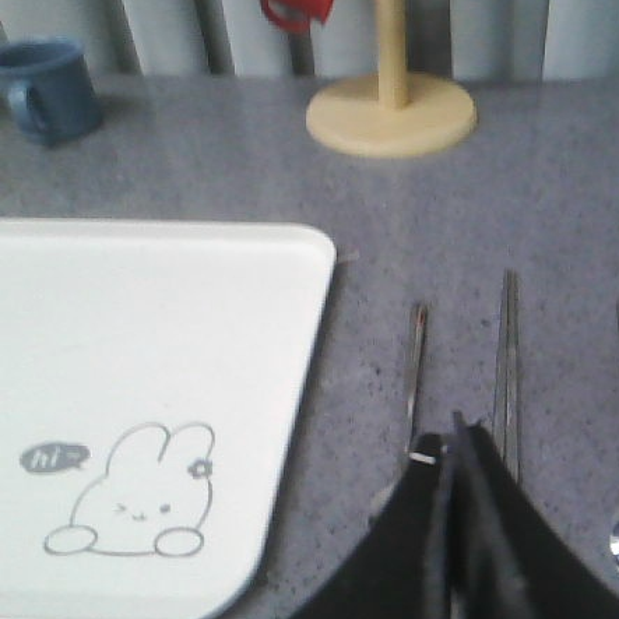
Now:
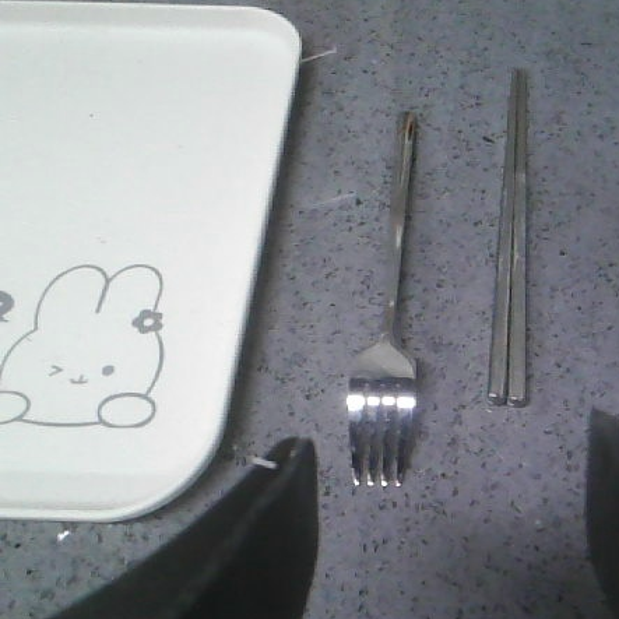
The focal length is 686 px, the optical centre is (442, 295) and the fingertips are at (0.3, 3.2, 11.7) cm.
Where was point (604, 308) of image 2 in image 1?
[584, 457]
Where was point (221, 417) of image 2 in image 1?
[259, 547]
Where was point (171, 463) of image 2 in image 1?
[214, 586]
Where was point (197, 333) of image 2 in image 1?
[241, 478]
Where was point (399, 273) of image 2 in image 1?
[412, 429]
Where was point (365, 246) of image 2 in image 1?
[383, 407]
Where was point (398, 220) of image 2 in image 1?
[411, 386]
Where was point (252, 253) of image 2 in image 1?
[290, 413]
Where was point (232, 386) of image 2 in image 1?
[269, 521]
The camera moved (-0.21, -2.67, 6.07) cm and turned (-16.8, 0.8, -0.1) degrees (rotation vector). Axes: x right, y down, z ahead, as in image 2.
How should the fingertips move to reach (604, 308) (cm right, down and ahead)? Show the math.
Same point in image 1: (584, 457)
Lens distortion: small
Without the rotation = (584, 457) rotated by (16.8, -0.8, 0.1) degrees = (570, 253)
Parallax in y = 253 - 308 = -55 px
Pixels from centre = 253 - 295 = -42 px
Depth = (focal length * move down - pixels from centre * move ahead) / parallax = (686 * (-2.67) - (-42) * 6.07) / (-55) = (-1831.62 - (-254.94)) / (-55) = -1576.68 / (-55) = 28.7 cm
Right of the camera = (x - centre x) * depth / focal length = (604 - 442) * 28.7 / 686 = 6.8 cm
Down from the camera = (y - centre y) * depth / focal length = (308 - 295) * 28.7 / 686 = 0.5 cm
From the fingertips = (right, down, depth) - fingertips = (6.8, 0.5, 28.7) - (0.3, 3.2, 11.7) = (6.5, -2.7, 17.0) cm
Between the fingers? no
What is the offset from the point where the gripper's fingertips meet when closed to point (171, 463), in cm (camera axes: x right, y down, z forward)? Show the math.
Same point in image 1: (214, 586)
Lens distortion: small
Without the rotation = (214, 586) rotated by (16.8, -0.8, 0.1) degrees = (220, 370)
Parallax in y = 370 - 463 = -93 px
Pixels from centre = 370 - 295 = 75 px
Depth = (focal length * move down - pixels from centre * move ahead) / parallax = (686 * (-2.67) - 75 * 6.07) / (-93) = (-1831.62 - 455.25) / (-93) = -2286.87 / (-93) = 24.6 cm
Right of the camera = (x - centre x) * depth / focal length = (171 - 442) * 24.6 / 686 = -9.7 cm
Down from the camera = (y - centre y) * depth / focal length = (463 - 295) * 24.6 / 686 = 6.0 cm
From the fingertips = (right, down, depth) - fingertips = (-9.7, 6.0, 24.6) - (0.3, 3.2, 11.7) = (-10.0, 2.8, 12.9) cm
Between the fingers? no
